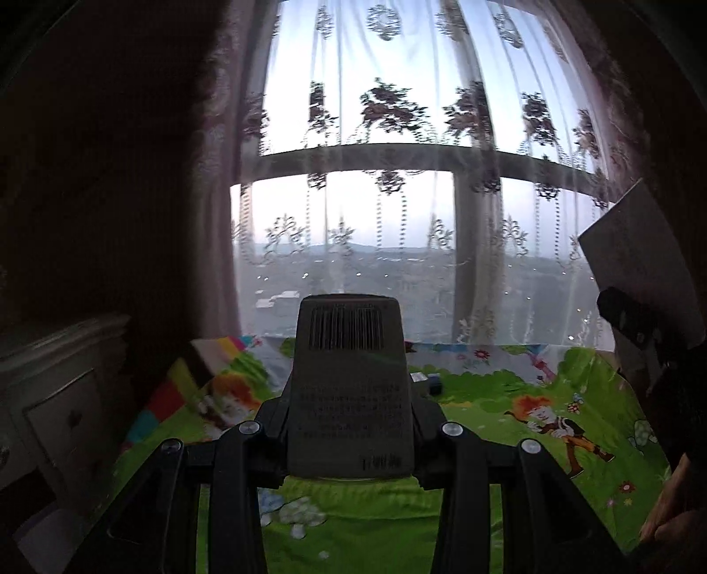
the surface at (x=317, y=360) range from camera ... 0.096 meters
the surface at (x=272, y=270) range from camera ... 0.735 meters
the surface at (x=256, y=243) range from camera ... 0.728 meters
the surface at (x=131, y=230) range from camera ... 0.439 meters
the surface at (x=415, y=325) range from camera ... 0.729 meters
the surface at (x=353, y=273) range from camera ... 0.709 meters
